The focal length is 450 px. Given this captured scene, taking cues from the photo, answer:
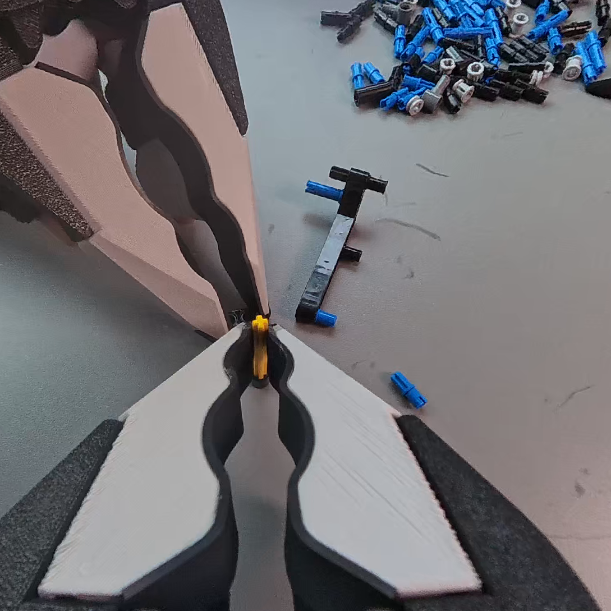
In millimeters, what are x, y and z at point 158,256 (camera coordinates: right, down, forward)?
(-47, -14, 143)

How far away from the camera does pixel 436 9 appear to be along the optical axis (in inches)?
10.63

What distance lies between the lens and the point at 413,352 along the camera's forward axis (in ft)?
0.60

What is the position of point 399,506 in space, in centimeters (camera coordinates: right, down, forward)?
(1.6, 3.5, 7.3)

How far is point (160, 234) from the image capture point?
0.14 m

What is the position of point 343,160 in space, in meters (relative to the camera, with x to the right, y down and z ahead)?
(0.016, -0.064, 0.227)

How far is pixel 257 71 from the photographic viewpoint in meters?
0.25

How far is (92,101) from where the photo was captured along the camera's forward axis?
131mm

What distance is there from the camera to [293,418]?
10.1 cm

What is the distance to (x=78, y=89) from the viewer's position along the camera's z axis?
129mm

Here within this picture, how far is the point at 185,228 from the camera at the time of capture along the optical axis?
0.671ft

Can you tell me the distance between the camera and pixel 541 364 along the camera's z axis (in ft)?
0.60
